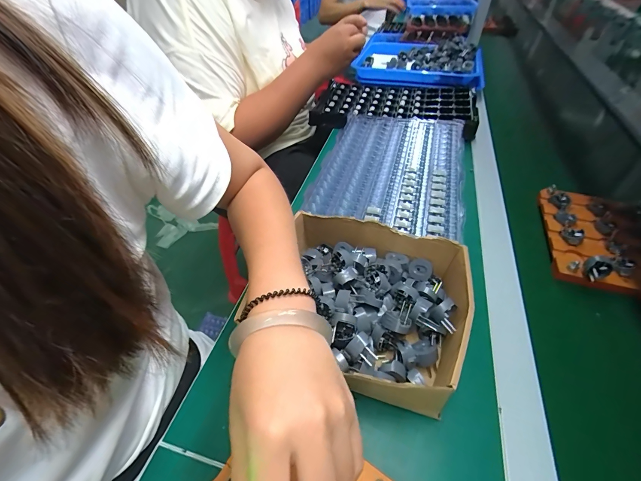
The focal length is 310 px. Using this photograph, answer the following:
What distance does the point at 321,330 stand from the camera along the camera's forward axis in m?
0.203

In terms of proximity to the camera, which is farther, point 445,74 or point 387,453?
point 445,74

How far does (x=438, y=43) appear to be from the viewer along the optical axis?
35.43 inches

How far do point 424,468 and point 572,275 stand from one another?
12.01 inches

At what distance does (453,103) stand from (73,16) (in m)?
0.727

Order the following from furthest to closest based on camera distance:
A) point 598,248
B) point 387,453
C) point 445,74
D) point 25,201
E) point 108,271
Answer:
point 445,74, point 598,248, point 387,453, point 108,271, point 25,201

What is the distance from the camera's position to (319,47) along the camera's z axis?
0.693 meters

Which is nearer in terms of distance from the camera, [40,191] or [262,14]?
[40,191]

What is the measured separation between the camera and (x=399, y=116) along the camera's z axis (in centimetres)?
68.7

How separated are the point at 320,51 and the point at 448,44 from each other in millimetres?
399

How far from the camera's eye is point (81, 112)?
140mm

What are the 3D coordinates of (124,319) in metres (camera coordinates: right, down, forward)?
(-0.095, 0.038, 0.150)

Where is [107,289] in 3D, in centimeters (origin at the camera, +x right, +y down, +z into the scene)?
(-10.0, 2.3, 14.5)

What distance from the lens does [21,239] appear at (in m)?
0.119

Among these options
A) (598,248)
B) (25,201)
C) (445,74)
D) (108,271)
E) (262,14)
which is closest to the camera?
(25,201)

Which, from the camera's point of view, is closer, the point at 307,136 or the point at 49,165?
the point at 49,165

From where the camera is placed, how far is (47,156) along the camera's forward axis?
0.397 ft

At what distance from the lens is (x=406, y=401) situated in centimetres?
27.2

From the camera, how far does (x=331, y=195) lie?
490 millimetres

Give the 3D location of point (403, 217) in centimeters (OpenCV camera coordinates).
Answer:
(11.8, -3.3, 43.5)

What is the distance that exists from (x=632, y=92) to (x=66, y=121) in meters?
1.773

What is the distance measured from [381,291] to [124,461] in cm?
26.5

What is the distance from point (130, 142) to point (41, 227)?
2.23 inches
